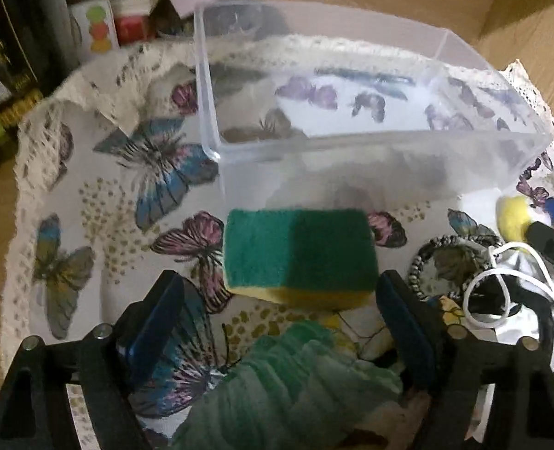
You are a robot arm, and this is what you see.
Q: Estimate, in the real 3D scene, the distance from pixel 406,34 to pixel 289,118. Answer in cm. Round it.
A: 15 centimetres
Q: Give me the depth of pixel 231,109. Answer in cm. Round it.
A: 20 centimetres
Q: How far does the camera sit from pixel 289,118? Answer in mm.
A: 202 millimetres
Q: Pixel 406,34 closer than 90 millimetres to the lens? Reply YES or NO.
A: NO
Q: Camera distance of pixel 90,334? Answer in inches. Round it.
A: 3 inches
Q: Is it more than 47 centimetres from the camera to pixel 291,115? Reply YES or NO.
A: NO
